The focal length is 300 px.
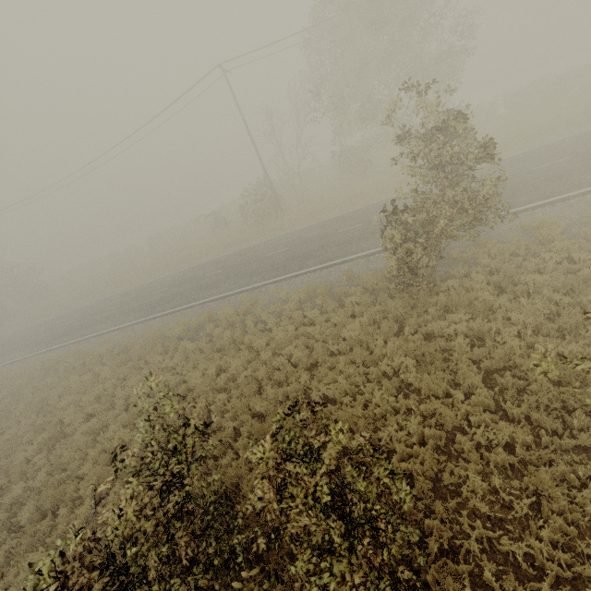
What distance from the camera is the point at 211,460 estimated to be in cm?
837

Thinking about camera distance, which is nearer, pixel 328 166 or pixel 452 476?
pixel 452 476

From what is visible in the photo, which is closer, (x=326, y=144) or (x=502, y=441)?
(x=502, y=441)

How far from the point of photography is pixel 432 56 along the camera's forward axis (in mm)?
19016

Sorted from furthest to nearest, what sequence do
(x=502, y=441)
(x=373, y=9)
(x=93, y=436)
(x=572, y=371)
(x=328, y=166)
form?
(x=328, y=166) > (x=373, y=9) > (x=93, y=436) > (x=572, y=371) > (x=502, y=441)

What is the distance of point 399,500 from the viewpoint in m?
3.32

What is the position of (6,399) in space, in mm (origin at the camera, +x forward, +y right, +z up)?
(16672, -16333, -5861)

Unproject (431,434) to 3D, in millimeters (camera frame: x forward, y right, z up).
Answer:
(6574, 3030, -3092)

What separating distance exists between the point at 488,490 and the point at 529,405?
1907 millimetres

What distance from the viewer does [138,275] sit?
31453 mm

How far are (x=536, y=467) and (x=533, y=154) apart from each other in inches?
689

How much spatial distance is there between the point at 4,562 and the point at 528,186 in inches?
906

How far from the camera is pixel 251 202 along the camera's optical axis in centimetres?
2634

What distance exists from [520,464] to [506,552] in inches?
54.8

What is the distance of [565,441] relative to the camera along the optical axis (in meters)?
5.51

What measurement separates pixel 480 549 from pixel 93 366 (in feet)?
58.1

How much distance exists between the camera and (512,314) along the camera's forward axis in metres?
7.90

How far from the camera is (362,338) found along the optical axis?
32.8 feet

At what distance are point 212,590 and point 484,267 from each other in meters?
11.4

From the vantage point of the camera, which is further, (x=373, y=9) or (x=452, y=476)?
(x=373, y=9)

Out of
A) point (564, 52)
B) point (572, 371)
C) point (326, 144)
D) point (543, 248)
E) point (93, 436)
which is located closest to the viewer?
point (572, 371)

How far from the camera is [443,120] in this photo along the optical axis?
8.63 metres
